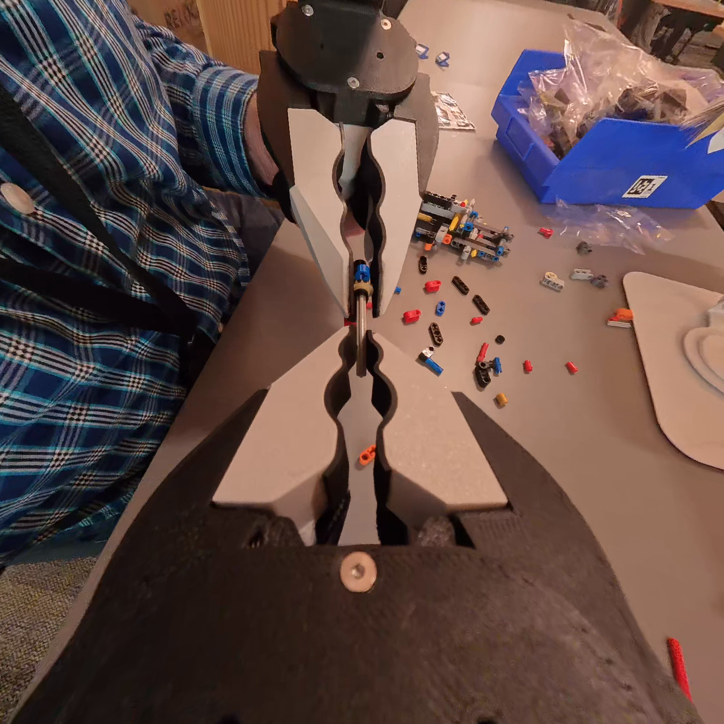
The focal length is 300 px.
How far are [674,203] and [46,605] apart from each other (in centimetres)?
142.5

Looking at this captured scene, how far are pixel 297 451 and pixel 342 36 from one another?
0.202 metres

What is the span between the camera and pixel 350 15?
15.5 centimetres

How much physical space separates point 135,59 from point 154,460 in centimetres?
23.3

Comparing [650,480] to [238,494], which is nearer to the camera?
[238,494]

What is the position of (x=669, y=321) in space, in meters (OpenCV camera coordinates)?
(0.321, -0.042, 0.317)

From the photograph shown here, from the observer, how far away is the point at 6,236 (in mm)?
118

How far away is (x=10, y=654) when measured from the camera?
64.6 cm

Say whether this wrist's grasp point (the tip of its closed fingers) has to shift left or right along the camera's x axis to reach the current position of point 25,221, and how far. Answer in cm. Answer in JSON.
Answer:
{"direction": "left", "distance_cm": 13.5}

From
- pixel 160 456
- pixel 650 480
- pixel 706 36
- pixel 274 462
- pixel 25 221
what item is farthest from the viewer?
pixel 706 36

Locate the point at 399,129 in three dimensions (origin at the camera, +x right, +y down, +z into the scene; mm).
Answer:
(19, -120, 157)

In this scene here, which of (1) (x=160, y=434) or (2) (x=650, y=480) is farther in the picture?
(2) (x=650, y=480)

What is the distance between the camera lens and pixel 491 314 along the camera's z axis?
0.300 meters

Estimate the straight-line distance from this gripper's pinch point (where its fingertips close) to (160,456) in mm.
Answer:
161

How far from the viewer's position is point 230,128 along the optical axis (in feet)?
0.703

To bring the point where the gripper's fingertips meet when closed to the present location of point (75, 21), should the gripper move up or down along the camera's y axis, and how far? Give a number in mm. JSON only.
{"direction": "up", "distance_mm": 131}

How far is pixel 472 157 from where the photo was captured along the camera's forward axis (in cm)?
46.2

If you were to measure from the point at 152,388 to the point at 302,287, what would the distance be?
153mm

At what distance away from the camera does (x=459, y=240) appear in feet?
1.100

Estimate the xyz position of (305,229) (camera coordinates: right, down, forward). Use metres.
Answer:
(-0.027, -0.063, 0.144)

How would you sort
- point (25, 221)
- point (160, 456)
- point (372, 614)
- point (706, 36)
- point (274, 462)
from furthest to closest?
point (706, 36), point (160, 456), point (25, 221), point (274, 462), point (372, 614)

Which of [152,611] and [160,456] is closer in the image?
[152,611]

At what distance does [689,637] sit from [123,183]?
415 millimetres

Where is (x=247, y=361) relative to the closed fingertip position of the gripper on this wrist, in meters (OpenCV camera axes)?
(-0.092, 0.014, 0.091)

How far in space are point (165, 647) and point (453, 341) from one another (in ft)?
0.874

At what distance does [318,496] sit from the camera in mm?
69

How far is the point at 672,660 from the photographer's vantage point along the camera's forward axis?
0.174m
